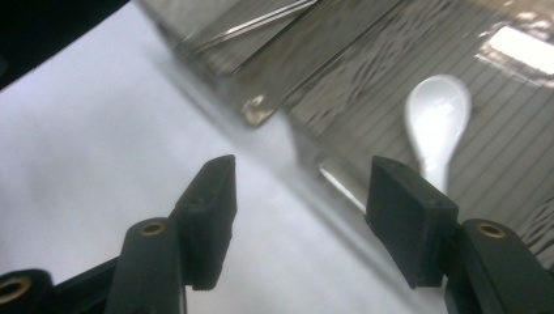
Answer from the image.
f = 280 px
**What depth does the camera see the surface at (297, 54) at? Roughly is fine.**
Roughly 22 cm

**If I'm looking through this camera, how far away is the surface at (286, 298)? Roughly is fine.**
Roughly 20 cm

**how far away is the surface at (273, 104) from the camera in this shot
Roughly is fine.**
Roughly 25 cm

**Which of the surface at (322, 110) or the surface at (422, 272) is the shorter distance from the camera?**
The surface at (422, 272)

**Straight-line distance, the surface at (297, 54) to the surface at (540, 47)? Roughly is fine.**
Roughly 21 cm

